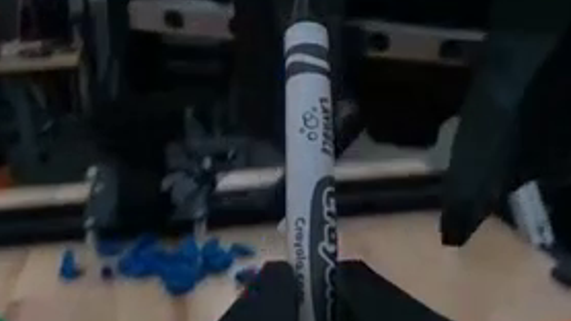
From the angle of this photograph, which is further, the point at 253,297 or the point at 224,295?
the point at 224,295

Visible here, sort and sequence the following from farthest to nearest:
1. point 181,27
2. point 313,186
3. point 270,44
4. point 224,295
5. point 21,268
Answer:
point 21,268 → point 224,295 → point 181,27 → point 270,44 → point 313,186

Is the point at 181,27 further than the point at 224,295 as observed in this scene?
No

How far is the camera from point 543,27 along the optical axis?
0.158 metres

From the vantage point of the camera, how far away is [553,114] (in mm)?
170

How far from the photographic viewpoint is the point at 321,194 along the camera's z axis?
11.1 cm

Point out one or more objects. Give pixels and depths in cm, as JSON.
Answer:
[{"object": "pale grey crayon", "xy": [309, 196], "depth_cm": 11.0}]

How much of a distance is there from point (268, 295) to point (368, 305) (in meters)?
0.013

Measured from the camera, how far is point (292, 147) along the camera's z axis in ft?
0.382

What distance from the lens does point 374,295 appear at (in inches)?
3.55

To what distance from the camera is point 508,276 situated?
0.574 meters

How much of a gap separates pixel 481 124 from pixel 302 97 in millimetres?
42

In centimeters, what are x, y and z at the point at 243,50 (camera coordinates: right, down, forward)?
(-1.2, -3.0, 18.4)

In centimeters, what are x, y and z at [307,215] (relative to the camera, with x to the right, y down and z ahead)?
(0.3, 0.9, 10.9)

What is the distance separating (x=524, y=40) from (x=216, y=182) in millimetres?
614

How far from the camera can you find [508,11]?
0.161 metres

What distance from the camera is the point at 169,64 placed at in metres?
0.220

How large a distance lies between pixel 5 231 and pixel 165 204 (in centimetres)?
16.4
